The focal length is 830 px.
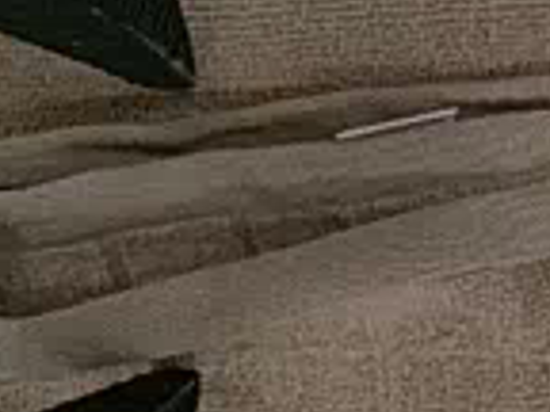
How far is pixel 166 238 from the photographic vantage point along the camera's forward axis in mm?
206

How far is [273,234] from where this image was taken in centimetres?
19.9

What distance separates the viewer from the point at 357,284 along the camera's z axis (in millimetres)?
187

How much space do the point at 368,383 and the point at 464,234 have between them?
4.4cm

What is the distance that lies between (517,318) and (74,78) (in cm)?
11.9

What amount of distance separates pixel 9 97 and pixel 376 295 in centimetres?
10.1

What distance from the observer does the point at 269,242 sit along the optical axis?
20.0 cm

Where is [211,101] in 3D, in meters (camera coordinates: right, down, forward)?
(-0.014, -0.025, 0.207)

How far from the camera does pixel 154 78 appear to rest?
0.20 m

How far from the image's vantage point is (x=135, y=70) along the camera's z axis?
0.19 m

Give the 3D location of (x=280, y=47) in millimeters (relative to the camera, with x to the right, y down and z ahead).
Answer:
(2, -37, 200)

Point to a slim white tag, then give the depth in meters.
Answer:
[399, 123], 0.188 meters

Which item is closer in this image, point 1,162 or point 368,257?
point 368,257

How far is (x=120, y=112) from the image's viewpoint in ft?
0.70

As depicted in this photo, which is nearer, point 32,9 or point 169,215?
point 32,9

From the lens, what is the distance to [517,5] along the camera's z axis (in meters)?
0.18

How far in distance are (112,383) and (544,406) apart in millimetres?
104
